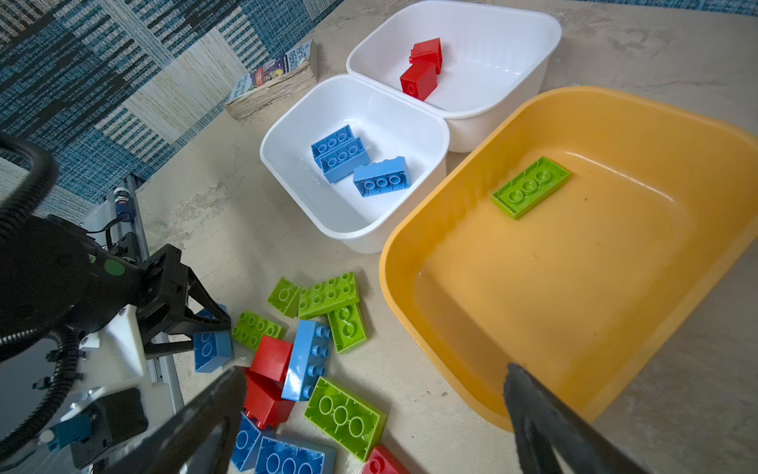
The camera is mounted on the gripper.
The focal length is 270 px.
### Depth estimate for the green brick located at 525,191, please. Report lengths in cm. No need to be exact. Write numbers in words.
Twenty-six centimetres

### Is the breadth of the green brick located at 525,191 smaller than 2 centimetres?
No

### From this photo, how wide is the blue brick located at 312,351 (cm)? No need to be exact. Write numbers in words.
Three centimetres

